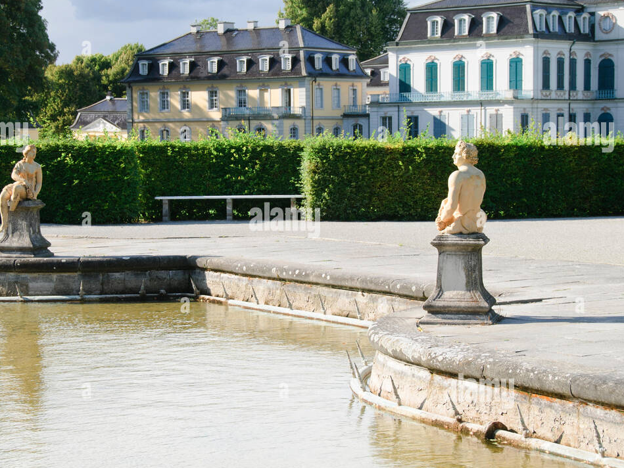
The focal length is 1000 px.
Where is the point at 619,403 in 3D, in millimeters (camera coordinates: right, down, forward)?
(1821, 1007, 5961)

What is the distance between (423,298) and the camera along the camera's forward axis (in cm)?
1060

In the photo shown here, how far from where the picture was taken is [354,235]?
19532 mm

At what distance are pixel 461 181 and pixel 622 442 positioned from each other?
3098 mm

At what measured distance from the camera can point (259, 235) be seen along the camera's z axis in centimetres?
1939

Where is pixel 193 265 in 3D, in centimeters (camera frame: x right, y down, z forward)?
(-168, 45, 1416)

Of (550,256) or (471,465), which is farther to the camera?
(550,256)

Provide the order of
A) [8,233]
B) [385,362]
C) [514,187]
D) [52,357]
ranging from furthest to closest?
[514,187]
[8,233]
[52,357]
[385,362]

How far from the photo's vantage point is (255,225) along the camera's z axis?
2278cm

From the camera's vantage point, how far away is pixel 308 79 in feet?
216

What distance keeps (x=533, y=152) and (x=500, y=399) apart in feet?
63.3

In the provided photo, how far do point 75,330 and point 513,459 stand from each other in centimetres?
636

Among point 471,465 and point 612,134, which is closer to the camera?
point 471,465

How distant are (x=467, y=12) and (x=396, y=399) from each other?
55.6 metres

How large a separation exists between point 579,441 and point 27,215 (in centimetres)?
996

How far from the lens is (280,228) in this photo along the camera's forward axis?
21667 millimetres

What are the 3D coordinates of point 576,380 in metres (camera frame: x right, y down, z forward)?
(1.64, 0.90, 6.22)

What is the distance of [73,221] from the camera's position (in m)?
23.8

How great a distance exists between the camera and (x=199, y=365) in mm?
9244

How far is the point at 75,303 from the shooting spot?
13.6m

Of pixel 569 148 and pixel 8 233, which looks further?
pixel 569 148

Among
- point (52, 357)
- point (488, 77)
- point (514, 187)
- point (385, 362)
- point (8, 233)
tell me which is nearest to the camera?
point (385, 362)

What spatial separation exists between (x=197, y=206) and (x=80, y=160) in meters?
3.18
